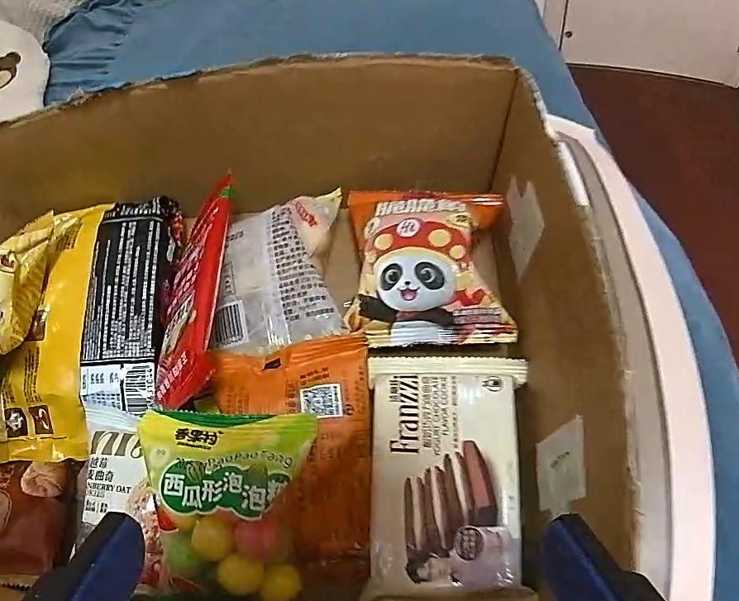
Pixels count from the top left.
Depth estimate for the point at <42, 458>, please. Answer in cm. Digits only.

23.4

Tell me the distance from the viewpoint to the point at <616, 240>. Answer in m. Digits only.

0.301

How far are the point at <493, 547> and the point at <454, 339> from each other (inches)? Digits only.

4.0

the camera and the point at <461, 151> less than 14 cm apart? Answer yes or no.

no

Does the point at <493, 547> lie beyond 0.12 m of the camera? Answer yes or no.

yes

